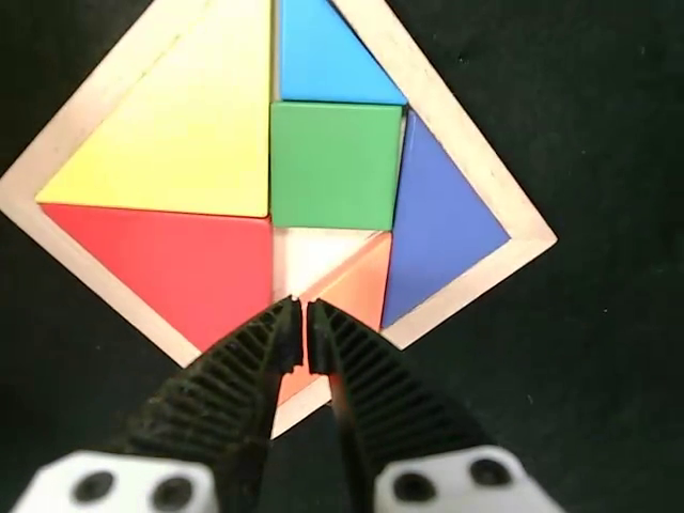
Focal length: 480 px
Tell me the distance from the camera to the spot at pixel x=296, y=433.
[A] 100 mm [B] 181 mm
B
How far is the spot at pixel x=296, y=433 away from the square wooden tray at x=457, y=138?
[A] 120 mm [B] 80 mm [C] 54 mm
A
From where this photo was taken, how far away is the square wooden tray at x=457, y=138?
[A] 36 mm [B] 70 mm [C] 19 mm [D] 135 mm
D
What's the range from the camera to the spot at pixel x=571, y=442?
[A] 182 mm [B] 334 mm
A
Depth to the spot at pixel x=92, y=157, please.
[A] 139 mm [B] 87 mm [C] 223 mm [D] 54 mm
A
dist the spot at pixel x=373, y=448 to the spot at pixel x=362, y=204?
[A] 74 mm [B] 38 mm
A
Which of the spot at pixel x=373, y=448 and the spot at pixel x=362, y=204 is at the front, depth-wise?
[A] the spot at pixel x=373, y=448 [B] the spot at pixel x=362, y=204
A
